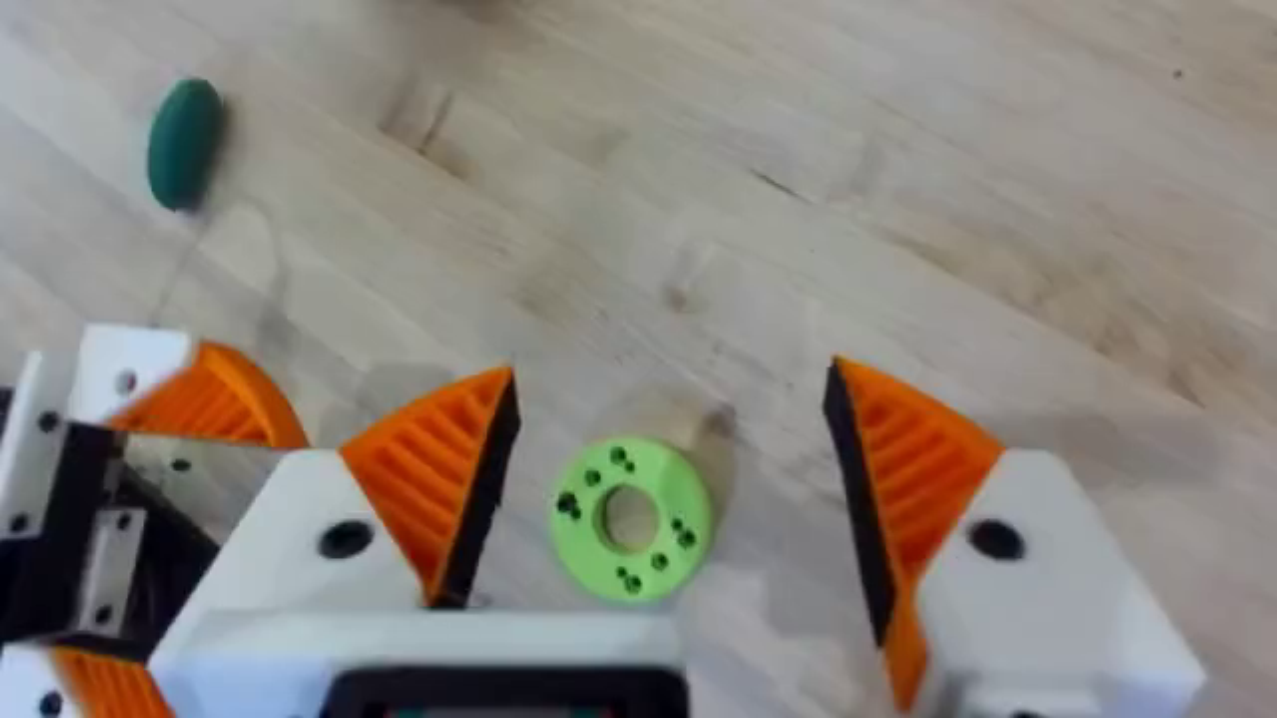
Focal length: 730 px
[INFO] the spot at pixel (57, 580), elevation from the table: 6.7 in
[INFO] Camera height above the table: 15.8 in
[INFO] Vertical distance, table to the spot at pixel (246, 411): 6.7 in
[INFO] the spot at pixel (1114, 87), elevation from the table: 0.0 in
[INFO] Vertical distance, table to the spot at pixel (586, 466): 0.8 in
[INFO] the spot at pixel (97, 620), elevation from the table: 5.9 in
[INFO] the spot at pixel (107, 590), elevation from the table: 5.9 in
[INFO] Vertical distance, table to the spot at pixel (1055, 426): 0.0 in
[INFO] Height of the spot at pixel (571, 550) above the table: 0.8 in
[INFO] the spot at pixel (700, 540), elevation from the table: 0.8 in
